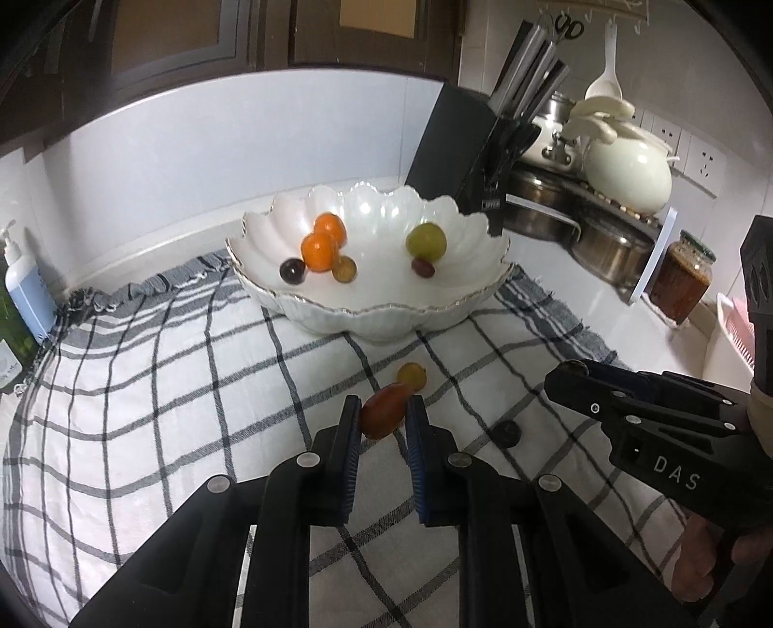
more remote of the green fruit at (x=425, y=243) and the bowl:
the green fruit
breadth of the green fruit at (x=425, y=243):
46 millimetres
true distance the bowl at (x=401, y=310) to the green fruit at (x=425, y=243):
166 millimetres
